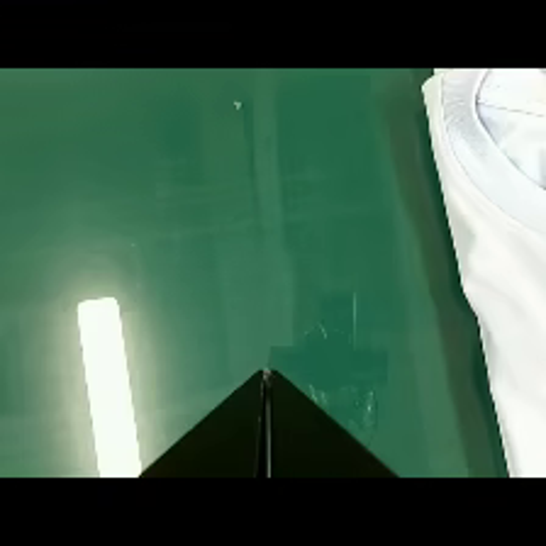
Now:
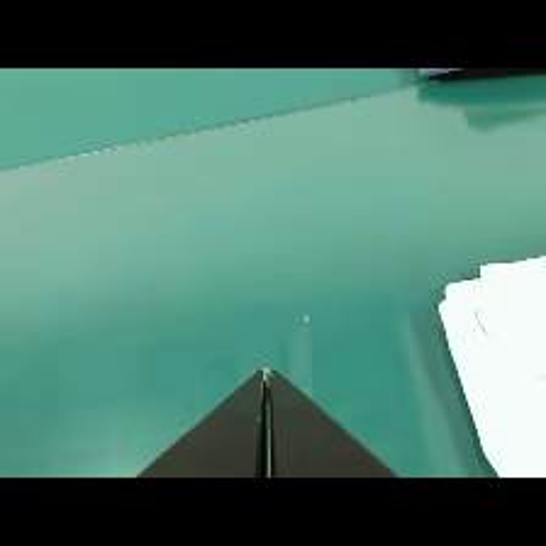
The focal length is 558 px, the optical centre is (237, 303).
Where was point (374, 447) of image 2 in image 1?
[315, 291]
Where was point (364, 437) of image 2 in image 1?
[303, 280]
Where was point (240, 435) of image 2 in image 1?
on the gripper
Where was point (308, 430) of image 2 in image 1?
on the gripper
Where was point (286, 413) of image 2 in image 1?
on the gripper
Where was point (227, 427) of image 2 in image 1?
on the gripper
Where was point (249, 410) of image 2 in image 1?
on the gripper
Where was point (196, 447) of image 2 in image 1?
on the gripper
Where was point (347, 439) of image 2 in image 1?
on the gripper
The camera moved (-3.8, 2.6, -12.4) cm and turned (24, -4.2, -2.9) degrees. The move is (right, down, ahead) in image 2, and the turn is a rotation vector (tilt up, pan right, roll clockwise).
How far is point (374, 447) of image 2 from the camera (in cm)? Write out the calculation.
In image 1: (315, 291)
Lens distortion: small
Corrected for the turn = (315, 291) rotated by (-24, 4.2, 2.9) degrees = (361, 545)
Parallax in y = 545 - 447 = 98 px
Pixels from centre = 545 - 303 = 242 px
Depth = (focal length * move down - pixels from centre * move ahead) / parallax = (558 * 2.6 - 242 * (-12.4)) / 98 = (1450.8 - (-3000.8)) / 98 = 4451.6 / 98 = 45.4 cm
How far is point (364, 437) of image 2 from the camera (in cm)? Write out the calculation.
In image 1: (303, 280)
Lens distortion: small
Corrected for the turn = (303, 280) rotated by (-24, 4.2, 2.9) degrees = (347, 531)
Parallax in y = 531 - 437 = 94 px
Pixels from centre = 531 - 303 = 228 px
Depth = (focal length * move down - pixels from centre * move ahead) / parallax = (558 * 2.6 - 228 * (-12.4)) / 94 = (1450.8 - (-2827.2)) / 94 = 4278 / 94 = 45.5 cm
